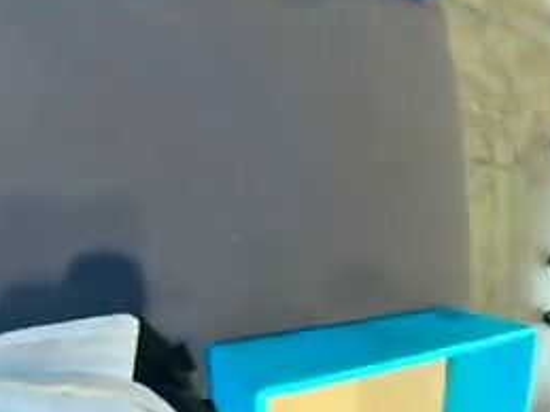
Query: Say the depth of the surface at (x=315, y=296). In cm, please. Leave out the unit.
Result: 44.5
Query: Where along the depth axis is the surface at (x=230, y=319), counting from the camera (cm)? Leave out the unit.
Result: 41.1
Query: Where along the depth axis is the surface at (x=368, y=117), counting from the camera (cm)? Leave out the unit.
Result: 48.2
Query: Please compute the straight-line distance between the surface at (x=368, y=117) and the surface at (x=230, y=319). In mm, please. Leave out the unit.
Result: 262
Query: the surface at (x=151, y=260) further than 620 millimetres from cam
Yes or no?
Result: No
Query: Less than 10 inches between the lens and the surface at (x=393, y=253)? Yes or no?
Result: No
